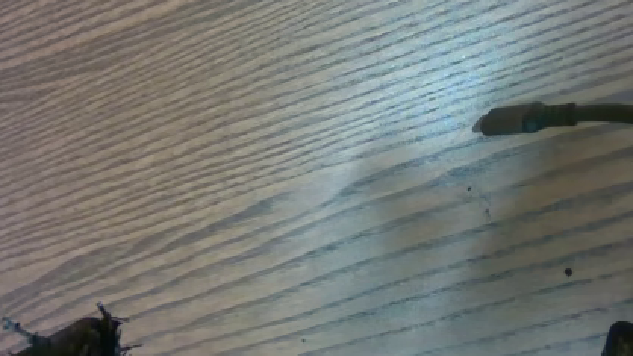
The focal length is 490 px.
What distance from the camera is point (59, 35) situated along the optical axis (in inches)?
9.53

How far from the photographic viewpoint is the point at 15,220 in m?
0.266

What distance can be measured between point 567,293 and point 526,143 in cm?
5.7

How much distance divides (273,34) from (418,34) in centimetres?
6.0

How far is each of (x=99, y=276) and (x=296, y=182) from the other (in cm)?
11.6

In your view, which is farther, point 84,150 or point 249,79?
point 84,150

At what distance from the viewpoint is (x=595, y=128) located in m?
0.162

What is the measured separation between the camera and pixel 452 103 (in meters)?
0.179

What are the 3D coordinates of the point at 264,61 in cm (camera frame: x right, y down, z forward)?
(-2.1, -4.8, 20.5)

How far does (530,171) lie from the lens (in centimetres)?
17.2

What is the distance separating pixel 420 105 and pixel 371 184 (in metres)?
0.036

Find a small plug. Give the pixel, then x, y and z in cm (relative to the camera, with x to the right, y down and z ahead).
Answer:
(505, 121), at (6.9, -2.1, 17.3)

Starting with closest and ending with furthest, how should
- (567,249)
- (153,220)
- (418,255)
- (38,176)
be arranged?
(567,249) < (418,255) < (153,220) < (38,176)

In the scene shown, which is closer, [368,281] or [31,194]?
[368,281]

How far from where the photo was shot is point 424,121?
184 millimetres

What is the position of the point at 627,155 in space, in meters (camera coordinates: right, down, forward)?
(0.108, -0.008, 0.159)

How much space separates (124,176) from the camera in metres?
0.238

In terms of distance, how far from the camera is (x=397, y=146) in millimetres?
189
